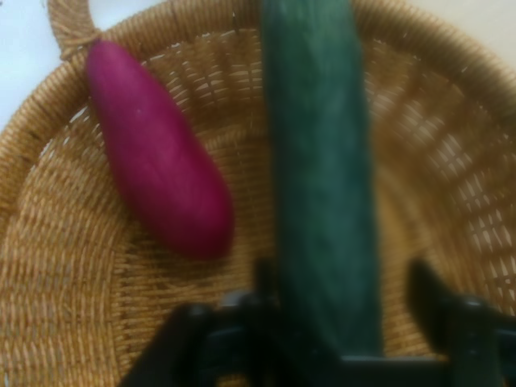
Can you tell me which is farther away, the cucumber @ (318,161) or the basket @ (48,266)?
basket
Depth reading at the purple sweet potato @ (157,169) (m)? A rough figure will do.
0.22
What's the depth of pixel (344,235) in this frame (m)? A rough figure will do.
0.17
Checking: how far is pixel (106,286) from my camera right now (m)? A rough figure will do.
0.27
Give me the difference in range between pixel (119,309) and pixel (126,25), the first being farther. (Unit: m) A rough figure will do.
0.04
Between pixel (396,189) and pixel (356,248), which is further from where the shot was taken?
pixel (396,189)
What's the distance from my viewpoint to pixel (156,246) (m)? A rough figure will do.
0.27
